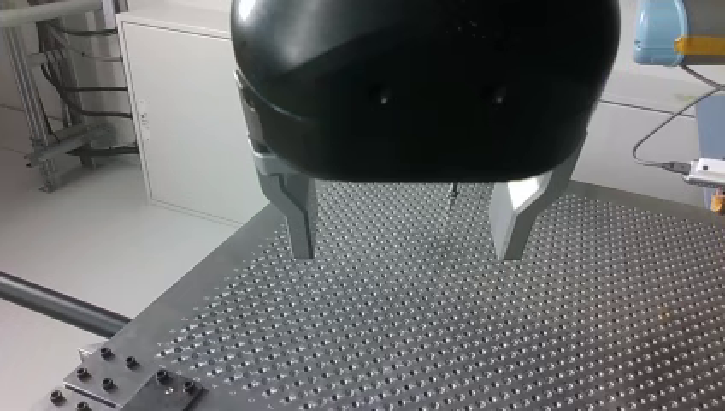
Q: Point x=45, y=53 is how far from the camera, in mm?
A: Roughly 2237 millimetres from the viewpoint.
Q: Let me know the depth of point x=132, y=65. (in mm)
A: 1684 millimetres from the camera.
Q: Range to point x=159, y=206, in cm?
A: 205.6 centimetres from the camera.
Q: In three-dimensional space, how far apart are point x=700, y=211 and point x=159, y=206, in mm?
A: It's about 1815 millimetres.
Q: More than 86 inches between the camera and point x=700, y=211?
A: no
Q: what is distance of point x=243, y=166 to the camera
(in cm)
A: Point x=243, y=166 sits about 173.6 centimetres away.
